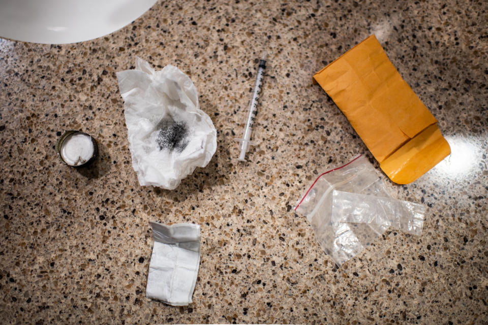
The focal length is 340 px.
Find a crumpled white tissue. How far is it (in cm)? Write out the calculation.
Position in the image: (164, 124)
Edges: (142, 59), (179, 183)
Size in the image = √((179 − 142)² + (183 − 59)²) = 129 px
Physical size ≈ 11.5 cm
Distance from the camera = focal length × physical size / size in the image = 340 × 11.5 / 129 = 30.3 cm
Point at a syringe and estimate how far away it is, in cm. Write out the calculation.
Position in the image: (252, 110)
Edges: (241, 161), (264, 55)
Size in the image = √((264 − 241)² + (161 − 55)²) = 108 px
Physical size ≈ 10.3 cm
Distance from the camera = focal length × physical size / size in the image = 340 × 10.3 / 108 = 32.4 cm
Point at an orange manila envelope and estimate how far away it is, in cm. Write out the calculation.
Position in the image: (385, 111)
Edges: (343, 54), (427, 170)
Size in the image = √((427 − 343)² + (170 − 54)²) = 143 px
Physical size ≈ 13.9 cm
Distance from the camera = focal length × physical size / size in the image = 340 × 13.9 / 143 = 33.0 cm
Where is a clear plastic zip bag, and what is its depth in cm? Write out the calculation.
Position in the image: (345, 219)
Edges: (335, 261), (361, 156)
Size in the image = √((361 − 335)² + (261 − 156)²) = 108 px
Physical size ≈ 10.2 cm
Distance from the camera = focal length × physical size / size in the image = 340 × 10.2 / 108 = 32.1 cm
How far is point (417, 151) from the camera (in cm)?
32.6
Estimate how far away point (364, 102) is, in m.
0.327
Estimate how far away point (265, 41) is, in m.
0.332
